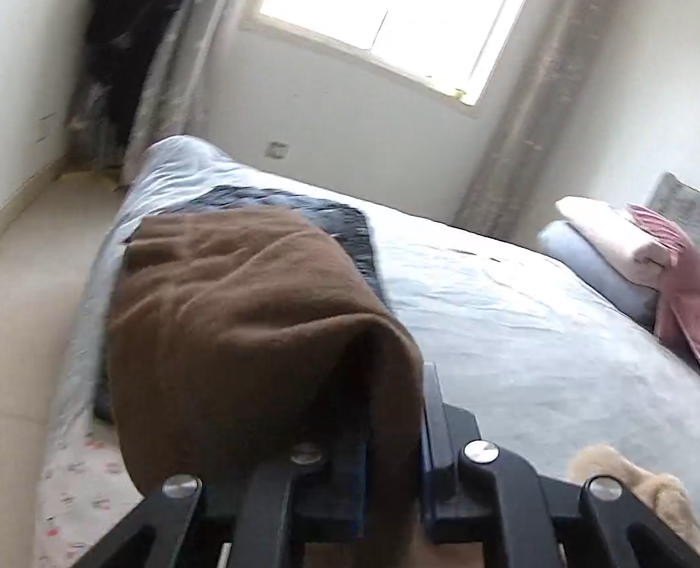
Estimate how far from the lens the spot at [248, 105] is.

1.88 m

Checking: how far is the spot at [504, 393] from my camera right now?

0.57 m

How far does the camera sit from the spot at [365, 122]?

2.10 m

